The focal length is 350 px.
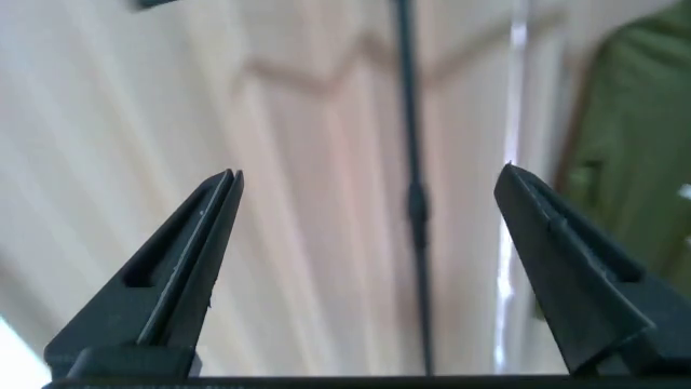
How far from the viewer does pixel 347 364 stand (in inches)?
33.22
